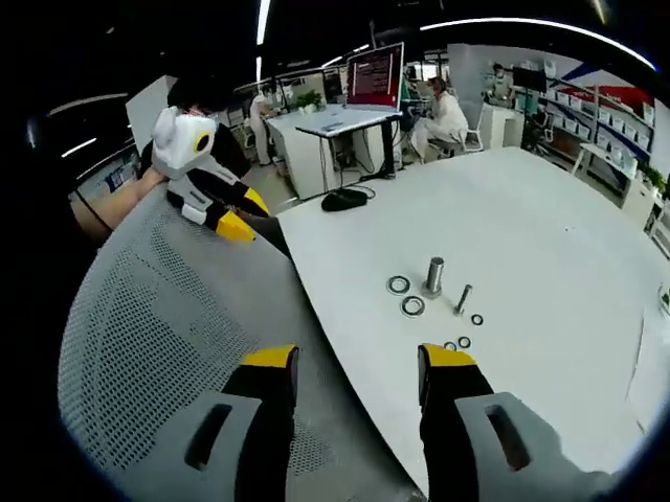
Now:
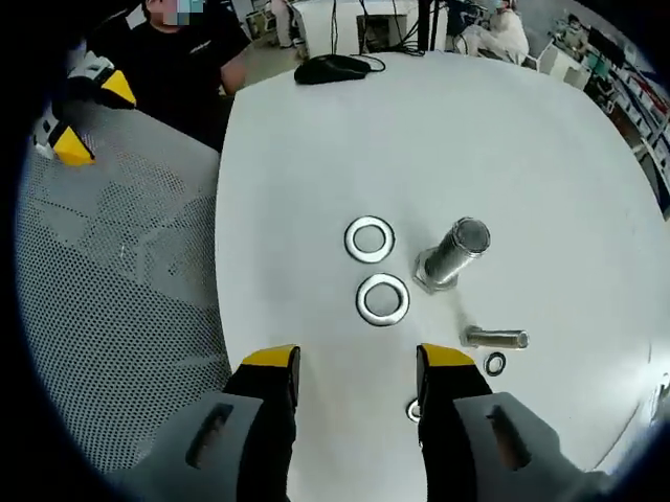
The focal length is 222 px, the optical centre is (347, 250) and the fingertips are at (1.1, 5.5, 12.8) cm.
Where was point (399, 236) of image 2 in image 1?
[411, 280]
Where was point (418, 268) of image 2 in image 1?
[423, 288]
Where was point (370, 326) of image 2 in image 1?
[411, 317]
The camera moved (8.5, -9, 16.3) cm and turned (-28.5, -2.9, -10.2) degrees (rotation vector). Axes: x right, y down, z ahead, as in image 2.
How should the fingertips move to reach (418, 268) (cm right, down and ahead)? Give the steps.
Match in image 1: (423, 288)
Lens distortion: small
Without the rotation = (423, 288) rotated by (28.5, 2.9, 10.2) degrees = (440, 190)
Disparity in y = 190 - 268 = -78 px
Pixels from centre = 190 - 250 = -60 px
Depth = (focal length · move down - pixels from centre · move ahead) / disparity = (222 · (-9) - (-60) · 16.3) / (-78) = (-1998 - (-978)) / (-78) = -1020 / (-78) = 13.1 cm
Right of the camera = (x - centre x) · depth / focal length = (418 - 347) · 13.1 / 222 = 4.2 cm
Down from the camera = (y - centre y) · depth / focal length = (268 - 250) · 13.1 / 222 = 1.1 cm
Offset = (right, down, depth) - fingertips = (4.2, 1.1, 13.1) - (1.1, 5.5, 12.8) = (3.1, -4.4, 0.3) cm
Is that point where the fingertips would close? no
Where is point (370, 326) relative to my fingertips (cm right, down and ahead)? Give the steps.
Match in image 1: (411, 317)
Lens distortion: small
Without the rotation = (411, 317) rotated by (28.5, 2.9, 10.2) degrees = (418, 216)
Disparity in y = 216 - 326 = -110 px
Pixels from centre = 216 - 250 = -34 px
Depth = (focal length · move down - pixels from centre · move ahead) / disparity = (222 · (-9) - (-34) · 16.3) / (-110) = (-1998 - (-554.2)) / (-110) = -1443.8 / (-110) = 13.1 cm
Right of the camera ≈ 1.4 cm
Down from the camera ≈ 4.7 cm
Offset = (right, down, depth) - fingertips = (1.4, 4.7, 13.1) - (1.1, 5.5, 12.8) = (0.3, -0.8, 0.3) cm
Is that point where the fingertips would close? yes
